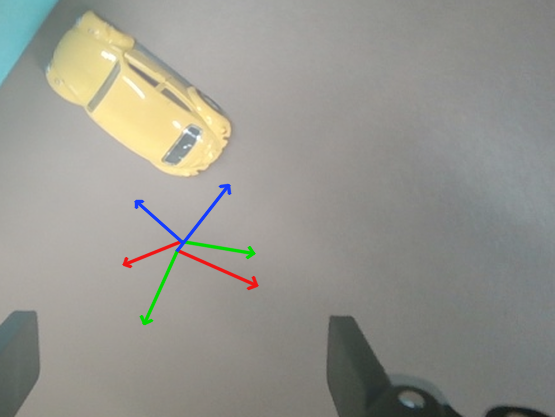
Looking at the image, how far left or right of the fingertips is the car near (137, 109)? Left 30 millimetres.
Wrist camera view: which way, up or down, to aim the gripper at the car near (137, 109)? Up.
